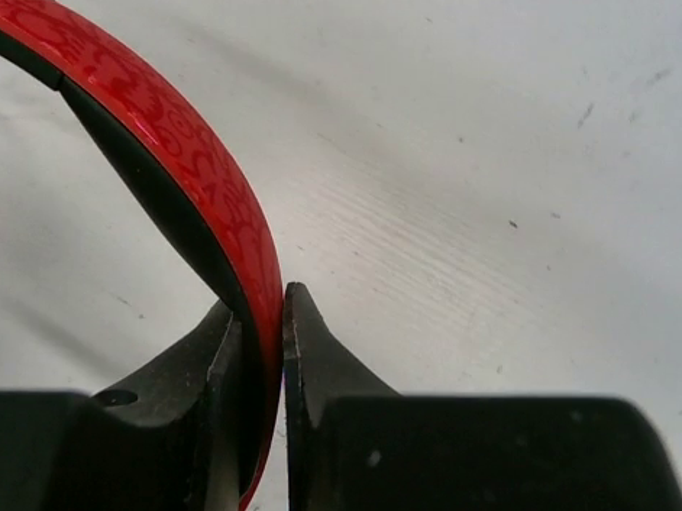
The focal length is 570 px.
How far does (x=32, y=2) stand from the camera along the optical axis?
9.5 centimetres

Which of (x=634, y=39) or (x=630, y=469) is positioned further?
(x=634, y=39)

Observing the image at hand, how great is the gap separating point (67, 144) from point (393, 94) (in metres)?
0.184

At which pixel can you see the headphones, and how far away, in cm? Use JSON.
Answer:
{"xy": [142, 116], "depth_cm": 9.5}

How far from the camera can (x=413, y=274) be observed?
0.299 metres

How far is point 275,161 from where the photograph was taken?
0.304 meters

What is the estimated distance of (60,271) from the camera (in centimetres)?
30.1

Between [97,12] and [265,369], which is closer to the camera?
[265,369]

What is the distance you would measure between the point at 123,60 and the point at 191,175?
0.086 ft

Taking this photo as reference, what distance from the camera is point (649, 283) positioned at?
298mm

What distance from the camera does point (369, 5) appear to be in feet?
1.013

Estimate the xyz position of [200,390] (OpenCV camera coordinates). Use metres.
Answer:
(-0.020, 0.019, 0.078)

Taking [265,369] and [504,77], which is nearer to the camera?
[265,369]

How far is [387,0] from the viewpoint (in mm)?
309

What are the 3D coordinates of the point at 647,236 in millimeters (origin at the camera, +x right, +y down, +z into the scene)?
(155, -10, 299)

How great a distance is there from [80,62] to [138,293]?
225mm

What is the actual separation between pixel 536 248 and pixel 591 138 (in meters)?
0.065

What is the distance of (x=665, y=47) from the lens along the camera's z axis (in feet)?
1.003
